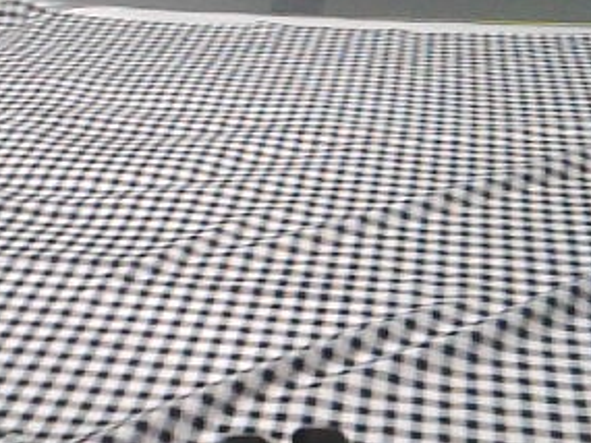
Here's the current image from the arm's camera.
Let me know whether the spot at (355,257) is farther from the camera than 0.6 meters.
Yes.
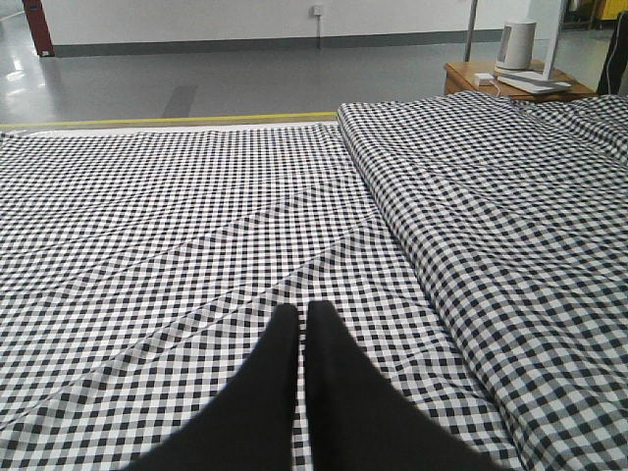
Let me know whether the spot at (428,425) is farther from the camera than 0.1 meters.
No.
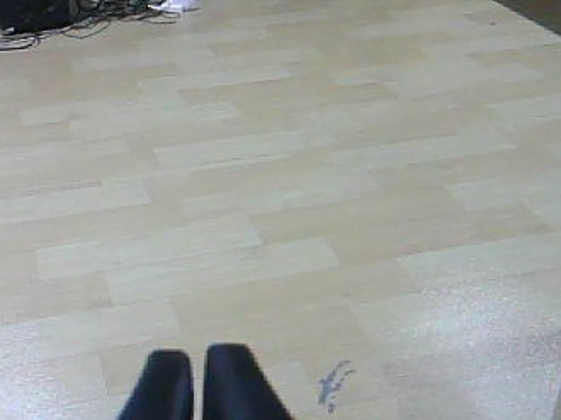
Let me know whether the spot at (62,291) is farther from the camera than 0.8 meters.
Yes.
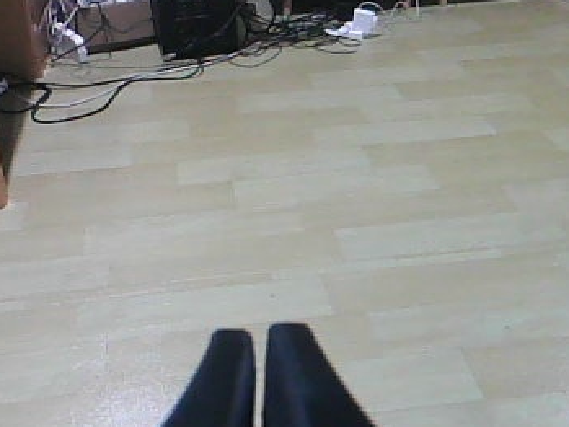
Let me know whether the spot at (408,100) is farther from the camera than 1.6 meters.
Yes.
